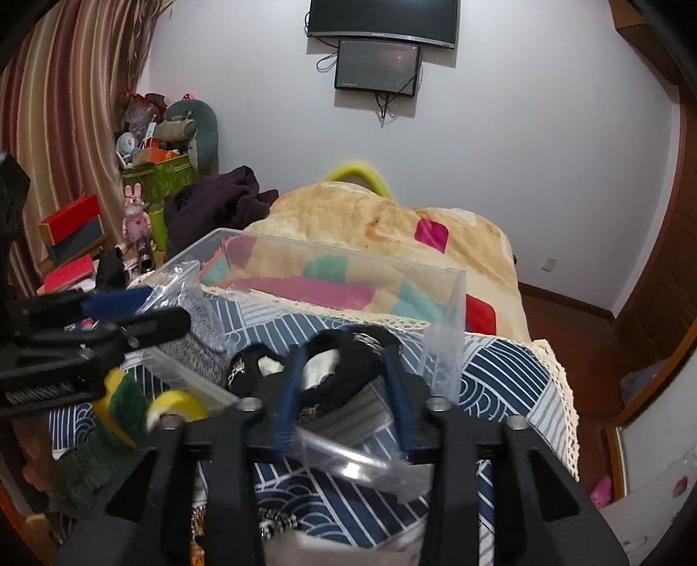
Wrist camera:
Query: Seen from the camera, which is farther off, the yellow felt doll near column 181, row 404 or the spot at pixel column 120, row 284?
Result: the spot at pixel column 120, row 284
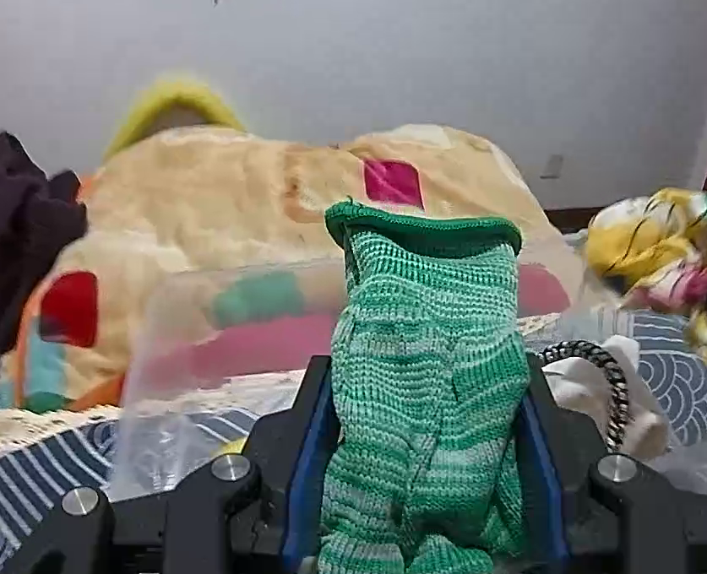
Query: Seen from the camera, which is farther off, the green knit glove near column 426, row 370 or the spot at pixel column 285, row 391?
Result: the spot at pixel column 285, row 391
